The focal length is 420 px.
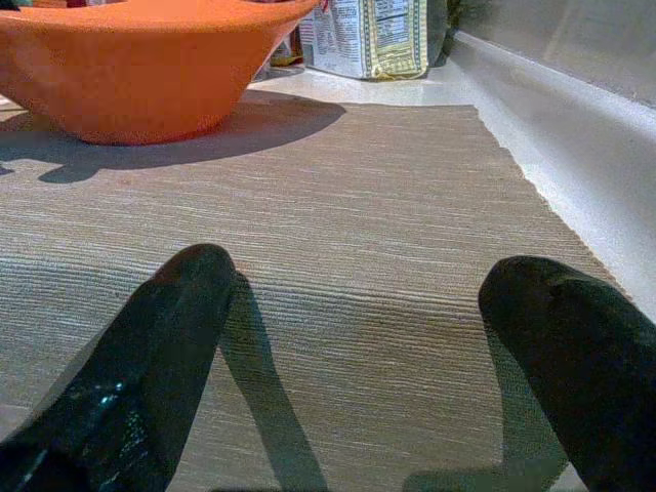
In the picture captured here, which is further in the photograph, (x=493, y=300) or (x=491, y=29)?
(x=491, y=29)

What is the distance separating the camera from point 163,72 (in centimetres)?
17.1

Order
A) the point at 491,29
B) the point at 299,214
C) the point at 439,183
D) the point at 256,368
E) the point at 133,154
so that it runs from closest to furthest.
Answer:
the point at 256,368 → the point at 299,214 → the point at 439,183 → the point at 133,154 → the point at 491,29

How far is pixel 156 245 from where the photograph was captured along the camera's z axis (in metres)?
0.13

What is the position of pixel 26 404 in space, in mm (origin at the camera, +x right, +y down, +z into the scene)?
(-119, 64, 162)

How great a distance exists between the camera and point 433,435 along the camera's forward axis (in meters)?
0.12

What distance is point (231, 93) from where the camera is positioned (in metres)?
0.21

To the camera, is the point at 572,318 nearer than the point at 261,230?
Yes

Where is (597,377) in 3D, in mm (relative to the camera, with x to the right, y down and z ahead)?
(42, 22, 66)

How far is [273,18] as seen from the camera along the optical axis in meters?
0.18

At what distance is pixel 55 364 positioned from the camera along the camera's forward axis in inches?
5.56

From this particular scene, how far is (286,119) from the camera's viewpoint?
0.27m

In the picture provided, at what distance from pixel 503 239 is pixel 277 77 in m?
0.36

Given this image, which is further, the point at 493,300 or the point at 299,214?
the point at 299,214

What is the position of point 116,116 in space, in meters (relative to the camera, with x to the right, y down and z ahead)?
(-0.096, -0.057, 0.186)

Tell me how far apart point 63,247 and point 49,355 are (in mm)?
40

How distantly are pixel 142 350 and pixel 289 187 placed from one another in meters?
0.11

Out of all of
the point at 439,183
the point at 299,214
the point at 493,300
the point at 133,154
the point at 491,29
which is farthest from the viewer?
the point at 491,29

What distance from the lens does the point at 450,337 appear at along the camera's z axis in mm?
105

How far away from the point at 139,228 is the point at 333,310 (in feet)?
0.24

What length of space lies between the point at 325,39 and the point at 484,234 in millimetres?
377

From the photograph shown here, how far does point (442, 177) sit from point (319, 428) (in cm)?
10.9

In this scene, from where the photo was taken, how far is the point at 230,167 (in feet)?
0.61
